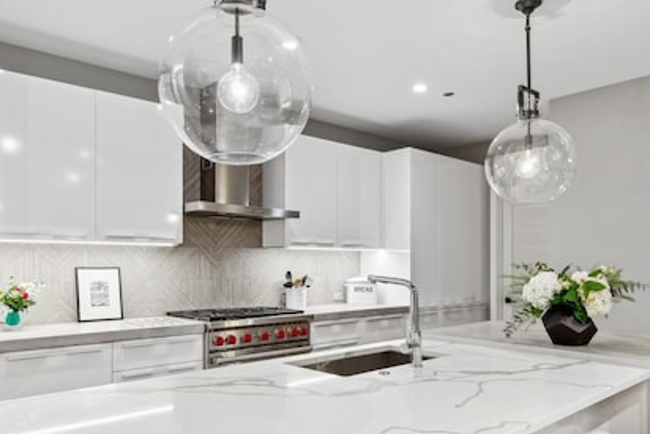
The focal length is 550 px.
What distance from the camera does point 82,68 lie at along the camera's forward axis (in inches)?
135

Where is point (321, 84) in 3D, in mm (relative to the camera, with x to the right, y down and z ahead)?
(-30, -908, 3868)

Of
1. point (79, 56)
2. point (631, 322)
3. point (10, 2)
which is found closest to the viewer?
point (10, 2)

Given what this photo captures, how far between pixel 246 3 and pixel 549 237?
3.77 meters

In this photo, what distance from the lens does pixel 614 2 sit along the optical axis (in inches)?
106

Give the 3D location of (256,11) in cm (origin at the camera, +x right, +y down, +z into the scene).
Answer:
(-16, -47, 131)

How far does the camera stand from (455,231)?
5201 millimetres

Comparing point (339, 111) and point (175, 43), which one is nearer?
point (175, 43)

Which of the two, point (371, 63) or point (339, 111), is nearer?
point (371, 63)

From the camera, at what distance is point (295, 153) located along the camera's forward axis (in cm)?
424

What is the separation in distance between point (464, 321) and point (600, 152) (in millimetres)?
1975

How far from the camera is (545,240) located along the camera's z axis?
5.00 m

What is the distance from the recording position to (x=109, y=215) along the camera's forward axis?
3.20m

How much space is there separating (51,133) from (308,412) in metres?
2.40

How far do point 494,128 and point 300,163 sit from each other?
196cm

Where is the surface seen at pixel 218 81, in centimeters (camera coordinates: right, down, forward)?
(-25, -31, 130)

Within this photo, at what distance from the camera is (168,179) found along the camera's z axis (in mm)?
3482

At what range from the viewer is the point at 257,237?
432cm

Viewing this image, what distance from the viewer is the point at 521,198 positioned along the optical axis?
256cm

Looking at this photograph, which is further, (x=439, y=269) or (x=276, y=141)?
(x=439, y=269)

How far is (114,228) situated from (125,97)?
0.80 meters

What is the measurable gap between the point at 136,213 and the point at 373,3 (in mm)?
1805

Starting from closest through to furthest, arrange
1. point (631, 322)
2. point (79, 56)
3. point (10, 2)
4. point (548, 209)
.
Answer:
point (10, 2) < point (79, 56) < point (631, 322) < point (548, 209)
